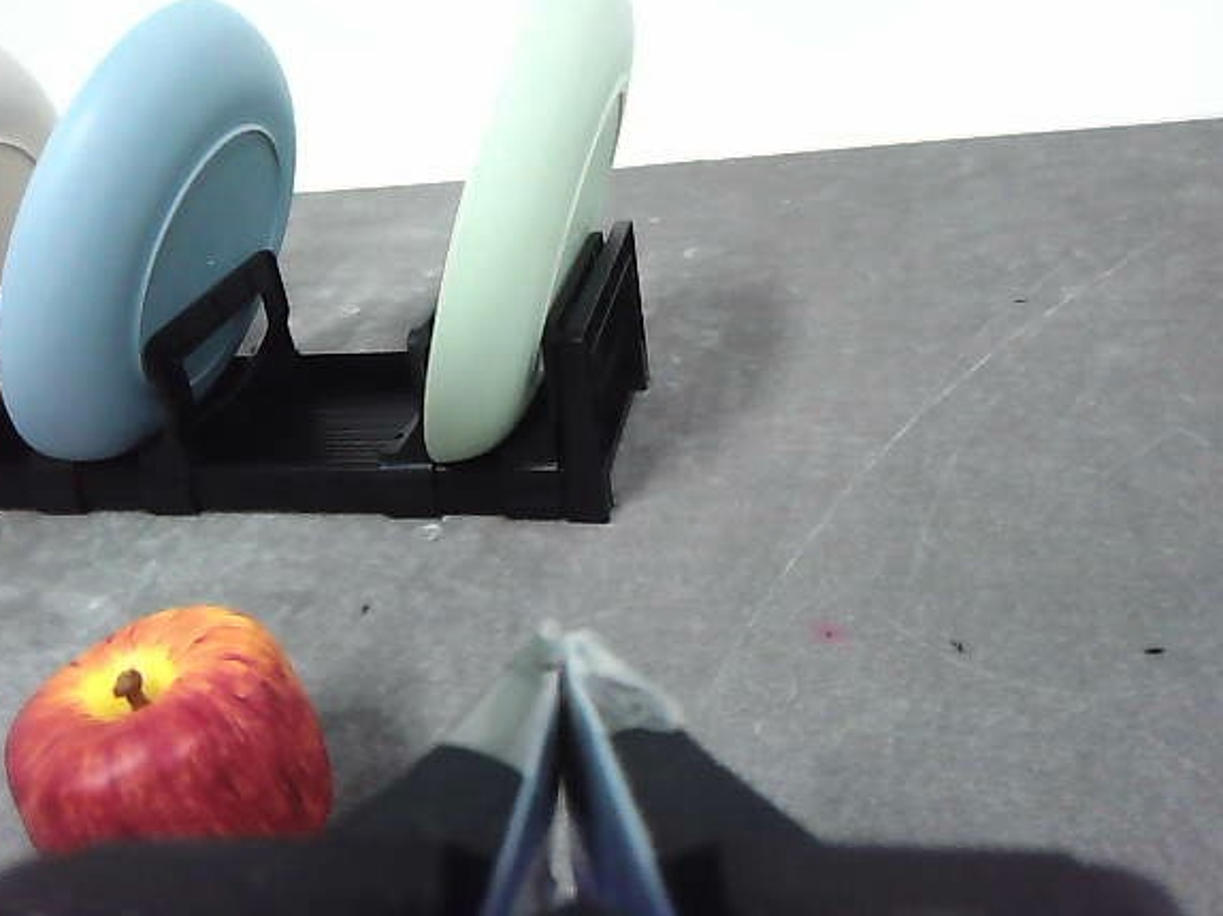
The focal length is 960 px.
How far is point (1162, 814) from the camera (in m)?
0.234
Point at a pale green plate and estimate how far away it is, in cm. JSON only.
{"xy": [531, 197], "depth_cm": 28.5}
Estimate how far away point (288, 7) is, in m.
0.749
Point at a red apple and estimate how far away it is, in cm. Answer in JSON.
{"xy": [169, 731], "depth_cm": 21.6}
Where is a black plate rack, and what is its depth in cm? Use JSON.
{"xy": [295, 444], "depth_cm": 44.2}
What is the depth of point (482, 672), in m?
0.308
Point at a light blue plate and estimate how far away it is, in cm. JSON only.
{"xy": [141, 229], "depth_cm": 33.7}
